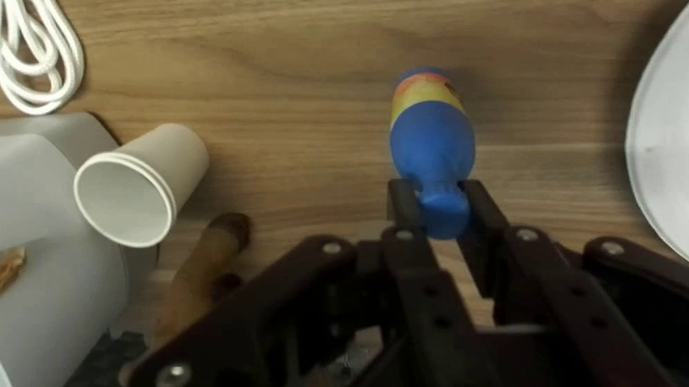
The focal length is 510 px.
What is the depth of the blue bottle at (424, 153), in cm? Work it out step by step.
Physical size: about 3.0 cm
Edges: (391, 153), (474, 153)
Size in the image = 474 - 391 = 83 px
Distance from the camera = focal length * physical size / size in the image = 510 * 3.0 / 83 = 18.4 cm
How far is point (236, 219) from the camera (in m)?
0.35
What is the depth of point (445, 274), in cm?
10.3
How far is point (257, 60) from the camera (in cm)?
30.3
